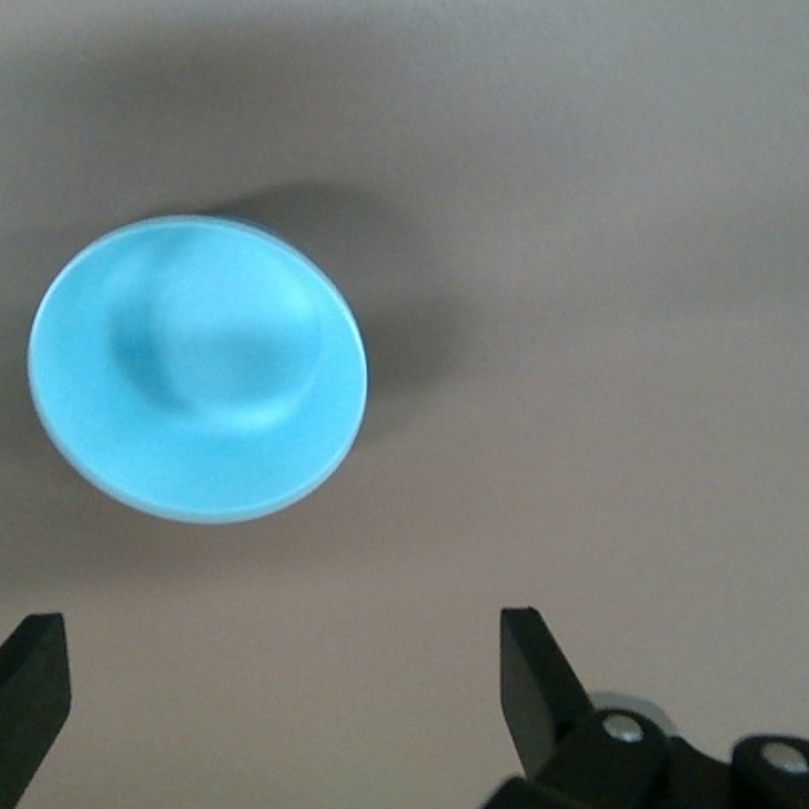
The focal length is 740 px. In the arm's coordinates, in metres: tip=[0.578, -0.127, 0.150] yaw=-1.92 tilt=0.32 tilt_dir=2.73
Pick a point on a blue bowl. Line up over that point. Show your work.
Blue bowl: at (200, 361)
Going straight down, the gripper lands at: (310, 346)
Offset right in the picture: about -0.046 m
Offset up in the picture: about -0.007 m
Picture right, in the arm's axes = (cos(yaw), sin(yaw)) = (cos(-1.92), sin(-1.92)) = (-0.342, -0.940)
Picture up, in the arm's axes = (-sin(yaw), cos(yaw)) = (0.940, -0.342)
Move = offset right * picture right + offset up * picture up = -0.046 * (-0.342, -0.940) + (-0.007) * (0.940, -0.342) = (0.009, 0.046) m
Goal = tip + move = (0.578, -0.127) + (0.009, 0.046) = (0.587, -0.081) m
Distance to move = sqrt(0.009^2 + 0.046^2) = 0.047 m
Lined up before the move (within 0.02 m)? 0.047 >= 0.02, so no
